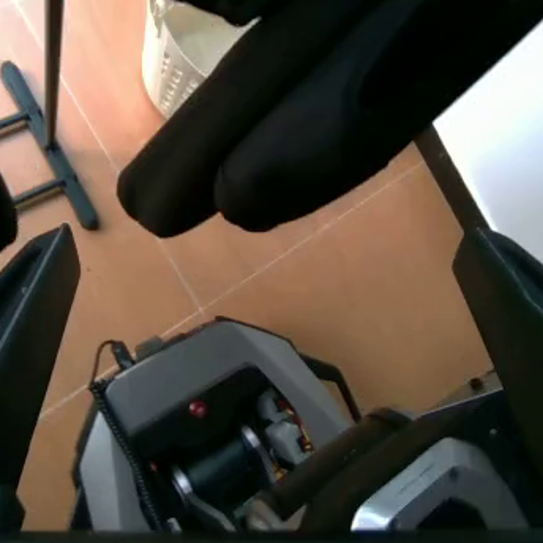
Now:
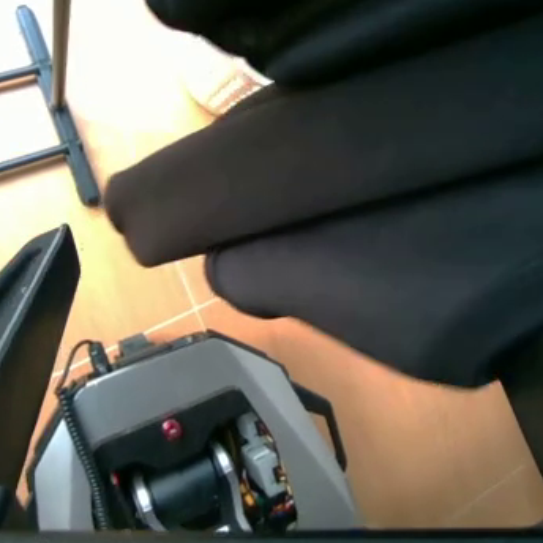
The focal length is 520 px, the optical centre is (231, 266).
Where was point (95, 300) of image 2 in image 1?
[108, 318]
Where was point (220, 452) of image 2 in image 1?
[247, 432]
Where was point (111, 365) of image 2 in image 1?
[134, 359]
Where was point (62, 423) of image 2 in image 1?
[99, 416]
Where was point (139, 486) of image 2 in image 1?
[177, 472]
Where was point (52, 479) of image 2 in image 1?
[97, 471]
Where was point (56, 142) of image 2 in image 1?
[51, 177]
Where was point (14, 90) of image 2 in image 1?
[9, 137]
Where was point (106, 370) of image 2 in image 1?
[130, 363]
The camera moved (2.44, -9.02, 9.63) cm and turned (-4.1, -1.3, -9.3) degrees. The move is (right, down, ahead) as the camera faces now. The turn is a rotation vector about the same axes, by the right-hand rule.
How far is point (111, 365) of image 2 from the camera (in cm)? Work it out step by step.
In image 1: (134, 359)
Lens distortion: small
Corrected for the turn = (134, 359) rotated by (4.1, 1.3, 9.3) degrees = (136, 305)
Shift in y = 305 - 365 = -60 px
Pixels from centre = 305 - 266 = 39 px
Depth = (focal length × move down - pixels from centre × move ahead) / shift = (520 × (-9.02) - 39 × 9.63) / (-60) = (-4690.4 - 375.57) / (-60) = -5065.97 / (-60) = 84.4 cm
